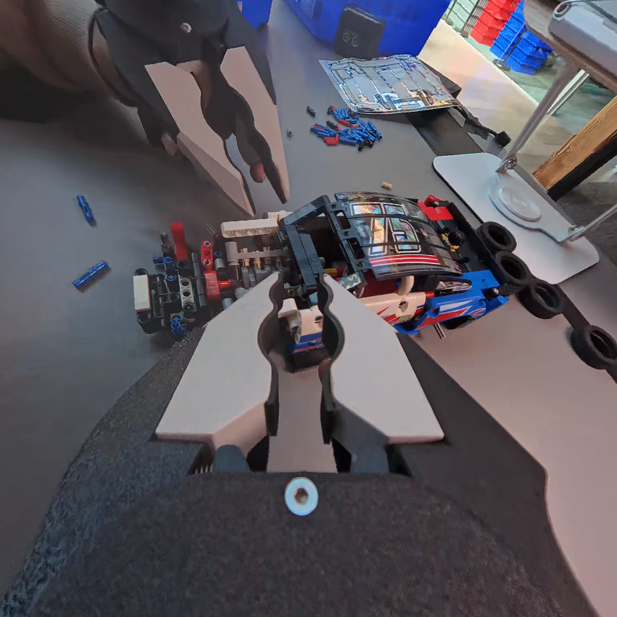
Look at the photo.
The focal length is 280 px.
Query: Which one is more distant from the lens: the spot at [322, 252] or the spot at [432, 133]?
Result: the spot at [432, 133]
Query: Measured from the camera, is the spot at [432, 535] farther than the spot at [283, 266]? Yes or no?
Result: no
Query: Give me the range from the camera to the spot at [162, 4]. Spell it out.
Result: sixteen centimetres
